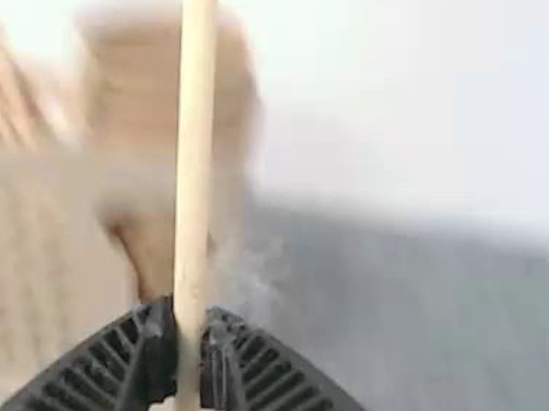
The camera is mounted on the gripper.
Input: Which is closer to where the photo was taken from, the point at [180, 310] or the point at [438, 102]? Reply in plain English.
Output: Of the point at [180, 310] and the point at [438, 102], the lower depth value goes to the point at [180, 310].
Input: How far back from the point at [106, 96] is the point at [359, 243] along the optical axis? Reply in plain English.
Output: Seen from the camera, the point at [359, 243] lies further off than the point at [106, 96] by about 0.181 m.
Input: What's the spatial distance between the point at [63, 410] and the point at [90, 180]? Reply in plain English.
Output: From the point at [63, 410] to the point at [90, 180] it is 0.194 m.
Input: Looking at this photo, what's the depth of the point at [90, 180]? Reply in plain English.
Output: The range from the camera to the point at [90, 180] is 0.276 m.
Input: camera to the point at [310, 141] distance pls
Reply in plain English.
Output: The point at [310, 141] is at a depth of 0.523 m.
